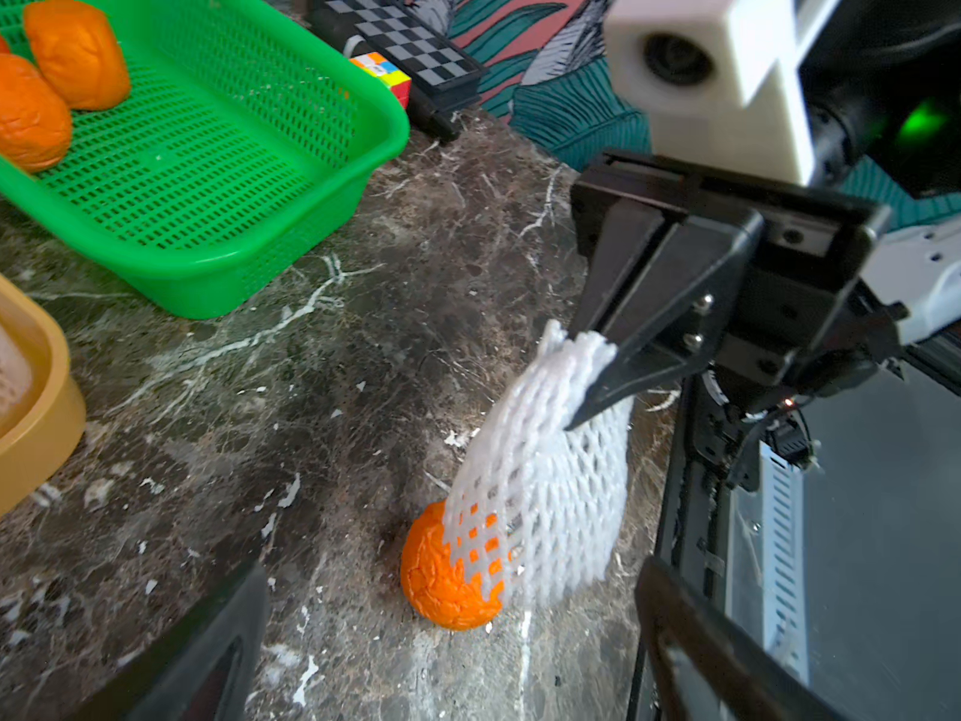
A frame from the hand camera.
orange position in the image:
(444, 580)
